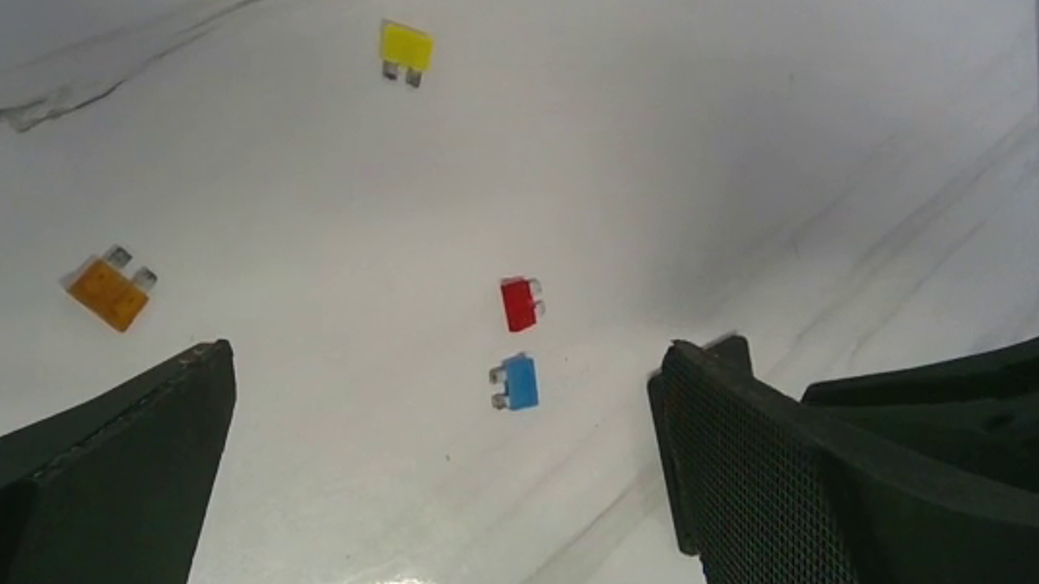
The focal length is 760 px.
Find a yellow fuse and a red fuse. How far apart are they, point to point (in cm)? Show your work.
Yellow fuse: at (404, 47), depth: about 27.3 cm
Red fuse: at (521, 303), depth: about 29.7 cm
Difference across the image: about 10.3 cm
Depth difference = 29.7 - 27.3 = 2.4 cm
Total distance = sqrt(difference across the image^2 + depth difference^2) = sqrt(10.3^2 + 2.4^2) = 10.6 cm
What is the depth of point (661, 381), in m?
0.336
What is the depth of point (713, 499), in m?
0.119
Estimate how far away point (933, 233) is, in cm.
49.7
